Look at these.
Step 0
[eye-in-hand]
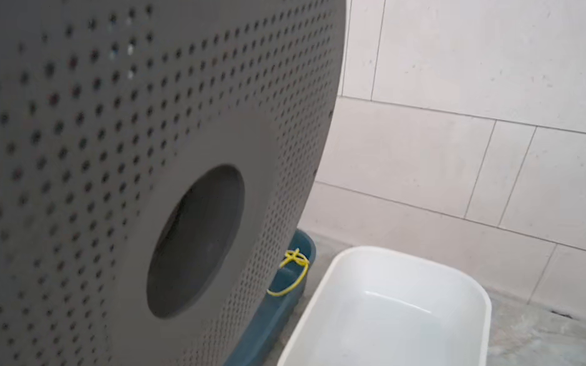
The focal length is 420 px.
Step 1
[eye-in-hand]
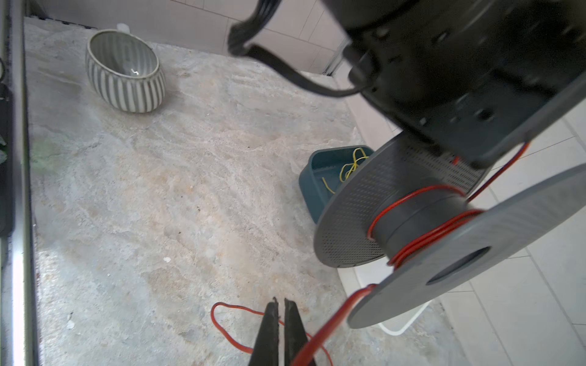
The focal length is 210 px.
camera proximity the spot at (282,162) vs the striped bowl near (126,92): the striped bowl near (126,92)
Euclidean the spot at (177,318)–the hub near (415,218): 30.5 centimetres
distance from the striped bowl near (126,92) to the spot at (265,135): 25.1 centimetres
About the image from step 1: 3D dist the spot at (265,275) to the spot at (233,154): 22.2 centimetres
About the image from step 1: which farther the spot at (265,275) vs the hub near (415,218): the spot at (265,275)
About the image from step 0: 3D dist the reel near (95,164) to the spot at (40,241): 1.7 centimetres
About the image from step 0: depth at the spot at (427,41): 51.3 centimetres
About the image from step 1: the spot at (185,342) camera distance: 27.2 centimetres
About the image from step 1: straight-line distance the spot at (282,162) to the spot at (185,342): 33.6 centimetres
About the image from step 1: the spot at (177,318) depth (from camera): 27.7 centimetres
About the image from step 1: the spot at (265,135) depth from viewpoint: 46.6 centimetres
